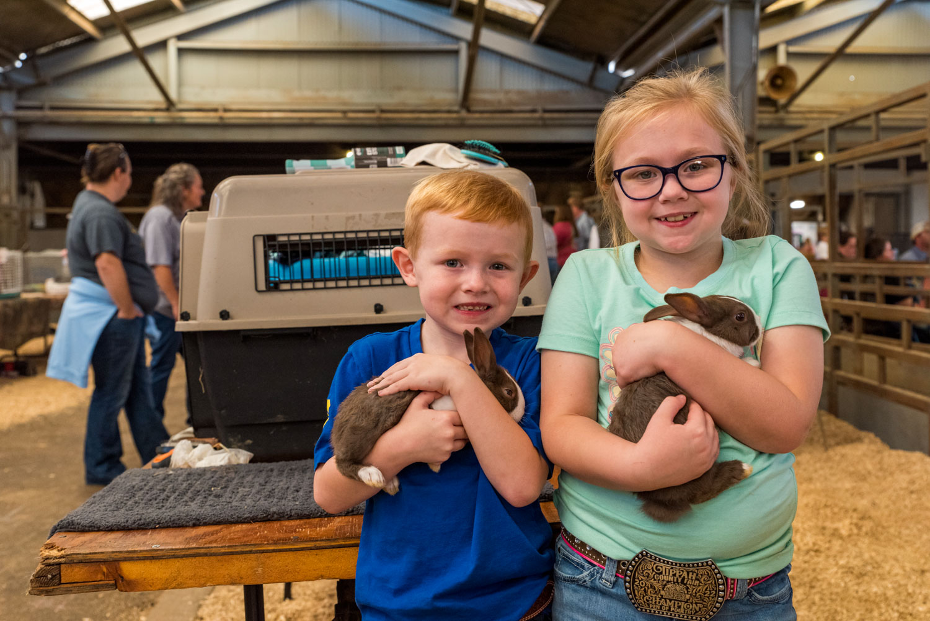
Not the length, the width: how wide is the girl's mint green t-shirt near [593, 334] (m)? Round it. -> 0.36 metres
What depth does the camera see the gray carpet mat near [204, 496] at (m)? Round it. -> 1.20 metres
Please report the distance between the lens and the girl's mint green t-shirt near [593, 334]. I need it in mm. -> 987 millimetres
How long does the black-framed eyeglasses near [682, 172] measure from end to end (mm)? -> 118 millimetres
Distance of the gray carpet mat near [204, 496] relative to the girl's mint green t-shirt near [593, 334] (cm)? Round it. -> 62 centimetres
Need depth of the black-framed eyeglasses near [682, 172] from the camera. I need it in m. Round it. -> 0.94 metres
